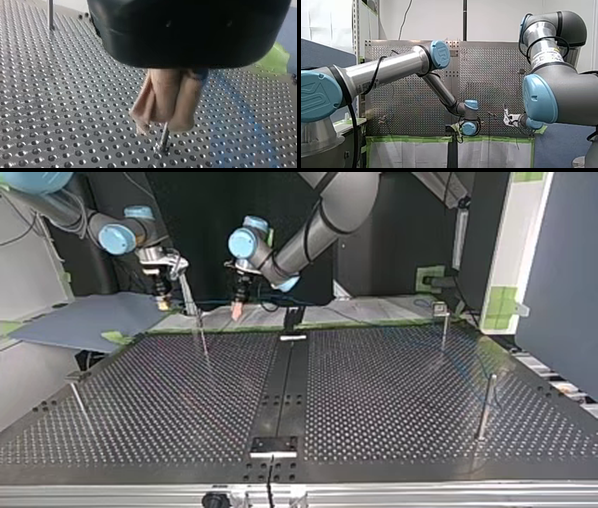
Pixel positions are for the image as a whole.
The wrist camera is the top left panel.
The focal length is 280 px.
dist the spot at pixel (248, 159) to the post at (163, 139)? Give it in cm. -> 11.3
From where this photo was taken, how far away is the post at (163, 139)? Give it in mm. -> 335
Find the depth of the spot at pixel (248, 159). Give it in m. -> 0.351
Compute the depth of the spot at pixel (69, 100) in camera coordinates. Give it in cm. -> 40.1
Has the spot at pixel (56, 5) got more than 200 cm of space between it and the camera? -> no
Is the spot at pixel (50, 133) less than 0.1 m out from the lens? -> no
